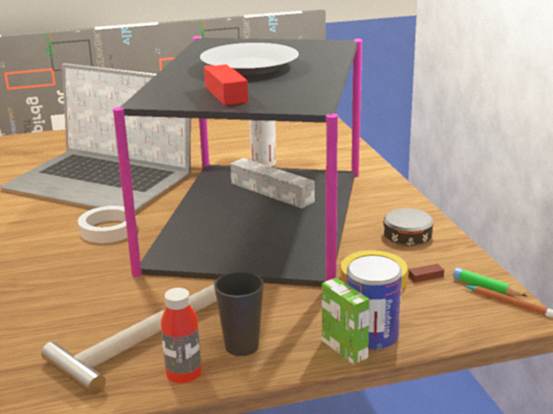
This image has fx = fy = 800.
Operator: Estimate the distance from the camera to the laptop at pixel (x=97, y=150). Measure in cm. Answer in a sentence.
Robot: The laptop at pixel (x=97, y=150) is at a depth of 174 cm.
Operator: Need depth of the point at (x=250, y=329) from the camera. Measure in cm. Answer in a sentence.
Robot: The point at (x=250, y=329) appears at a camera distance of 106 cm.
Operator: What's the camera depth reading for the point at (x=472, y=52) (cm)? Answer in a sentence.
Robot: The photo places the point at (x=472, y=52) at a depth of 183 cm.
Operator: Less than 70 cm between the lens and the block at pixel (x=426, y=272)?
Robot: No.
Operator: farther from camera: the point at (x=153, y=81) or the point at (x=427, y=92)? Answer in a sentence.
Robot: As for the point at (x=153, y=81) and the point at (x=427, y=92), the farther away is the point at (x=427, y=92).
